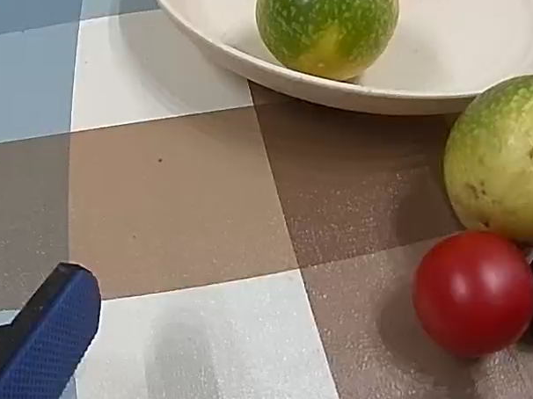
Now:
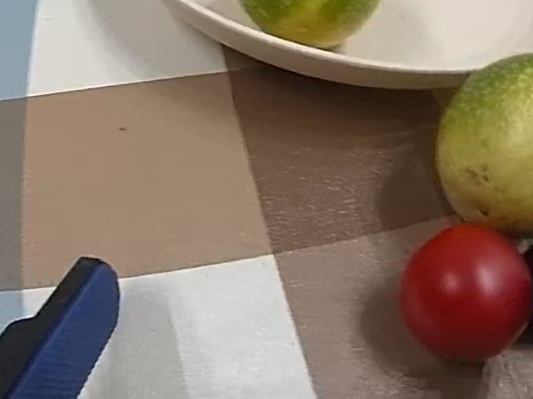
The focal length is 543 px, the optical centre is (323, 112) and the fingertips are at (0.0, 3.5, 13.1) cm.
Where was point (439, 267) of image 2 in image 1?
[448, 273]
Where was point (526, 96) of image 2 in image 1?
[518, 115]
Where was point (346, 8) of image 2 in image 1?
[360, 43]
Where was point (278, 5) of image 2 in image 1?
[297, 43]
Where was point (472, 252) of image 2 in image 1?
[477, 259]
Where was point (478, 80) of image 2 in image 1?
[478, 103]
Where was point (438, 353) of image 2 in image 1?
[450, 352]
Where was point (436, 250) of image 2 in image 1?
[443, 258]
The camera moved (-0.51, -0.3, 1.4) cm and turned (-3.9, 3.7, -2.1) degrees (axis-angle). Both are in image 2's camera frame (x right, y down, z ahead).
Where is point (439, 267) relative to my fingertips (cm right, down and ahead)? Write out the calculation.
Match in image 1: (448, 273)
Lens distortion: small
With the camera's turn undone = (448, 273) rotated by (3.9, -3.7, 2.1) degrees = (405, 236)
Shift in x = 405 - 439 = -34 px
Pixels from centre = 405 - 323 = 82 px
Depth = (focal length * move right - pixels from centre * move ahead) / shift = (543 * (-0.51) - 82 * 1.4) / (-34) = (-276.93 - 114.8) / (-34) = -391.73 / (-34) = 11.5 cm
Right of the camera ~ 2.6 cm
Down from the camera ~ 3.4 cm
Offset = (right, down, depth) - fingertips = (2.6, 3.4, 11.5) - (0.0, 3.5, 13.1) = (2.6, -0.1, -1.6) cm
Between the fingers? maybe
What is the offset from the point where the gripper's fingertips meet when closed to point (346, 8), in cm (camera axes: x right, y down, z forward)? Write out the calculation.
Match in image 1: (360, 43)
Lens distortion: small
With the camera's turn undone = (360, 43) rotated by (3.9, -3.7, 2.1) degrees = (328, 6)
Shift in x = 328 - 346 = -18 px
Pixels from centre = 328 - 323 = 5 px
Depth = (focal length * move right - pixels from centre * move ahead) / shift = (543 * (-0.51) - 5 * 1.4) / (-18) = (-276.93 - 7) / (-18) = -283.93 / (-18) = 15.8 cm
Right of the camera = (x - centre x) * depth / focal length = (346 - 323) * 15.8 / 543 = 0.7 cm
Down from the camera = (y - centre y) * depth / focal length = (8 - 112) * 15.8 / 543 = -3.0 cm
Offset = (right, down, depth) - fingertips = (0.7, -3.0, 15.8) - (0.0, 3.5, 13.1) = (0.7, -6.5, 2.7) cm
Between the fingers? no
